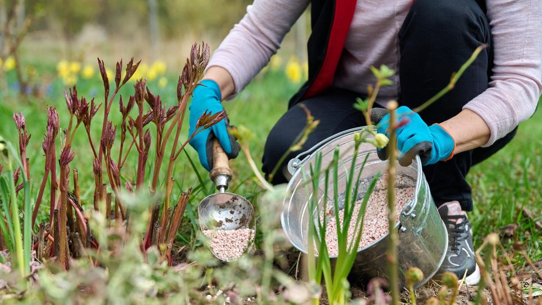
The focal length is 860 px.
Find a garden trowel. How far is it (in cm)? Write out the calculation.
Location: (223, 200)
Endpoints: (214, 139), (228, 229)
Span in pixels = √((228 − 214)² + (229 − 139)²) = 91 px
True span ≈ 16.1 cm
Distance = focal length × true span / span in pixels = 860 × 16.1 / 91 = 152.2 cm
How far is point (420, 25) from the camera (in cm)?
157.9
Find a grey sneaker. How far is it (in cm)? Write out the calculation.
Location: (459, 244)
Endpoints: (450, 201), (467, 284)
Span in pixels = √((467 − 450)² + (284 − 201)²) = 85 px
True span ≈ 15.5 cm
Distance = focal length × true span / span in pixels = 860 × 15.5 / 85 = 156.8 cm
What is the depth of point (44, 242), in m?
1.358
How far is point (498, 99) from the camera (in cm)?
150.6
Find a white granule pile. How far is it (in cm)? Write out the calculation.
Location: (371, 212)
Endpoints: (327, 245), (414, 181)
Span in pixels = √((414 − 327)² + (245 − 181)²) = 108 px
True span ≈ 19.4 cm
Distance = focal length × true span / span in pixels = 860 × 19.4 / 108 = 154.5 cm
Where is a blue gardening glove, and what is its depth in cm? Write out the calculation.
Location: (218, 130)
Endpoints: (202, 81), (210, 170)
Span in pixels = √((210 − 202)² + (170 − 81)²) = 89 px
True span ≈ 16.4 cm
Distance = focal length × true span / span in pixels = 860 × 16.4 / 89 = 158.5 cm
